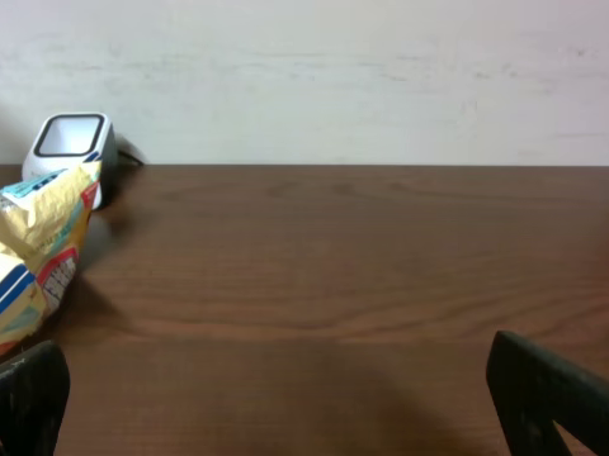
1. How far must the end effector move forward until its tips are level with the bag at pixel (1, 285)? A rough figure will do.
16 centimetres
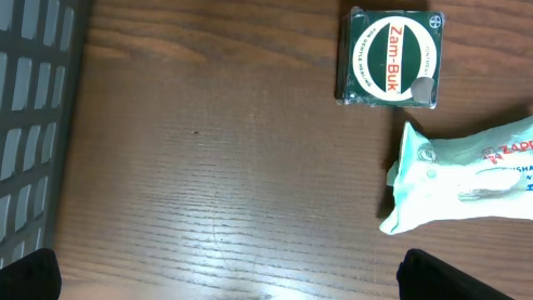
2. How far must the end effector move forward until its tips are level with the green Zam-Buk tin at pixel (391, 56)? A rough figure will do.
17 centimetres
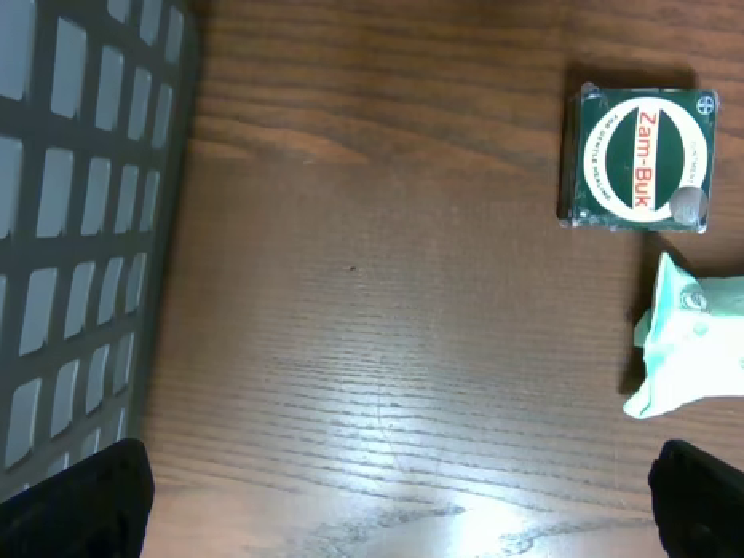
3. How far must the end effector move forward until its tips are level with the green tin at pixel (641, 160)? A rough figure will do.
16 centimetres
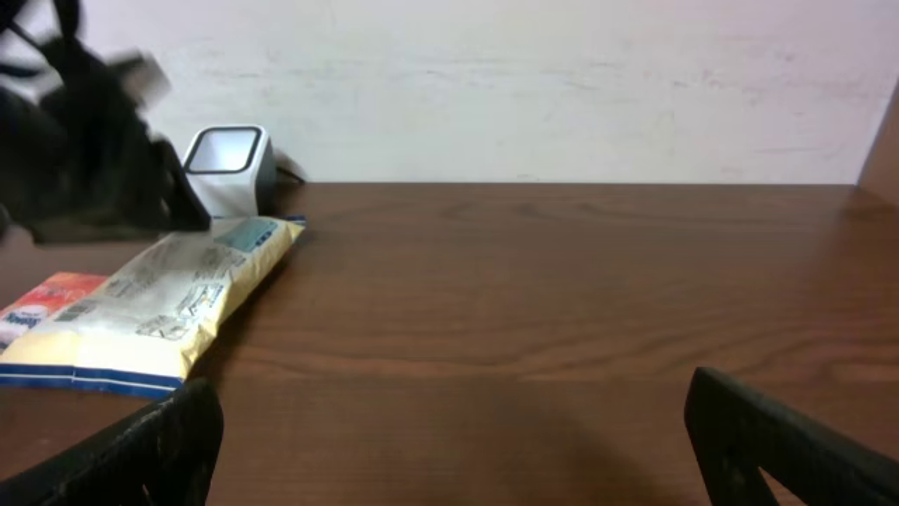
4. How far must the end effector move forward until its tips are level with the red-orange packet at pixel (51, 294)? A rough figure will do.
23 centimetres
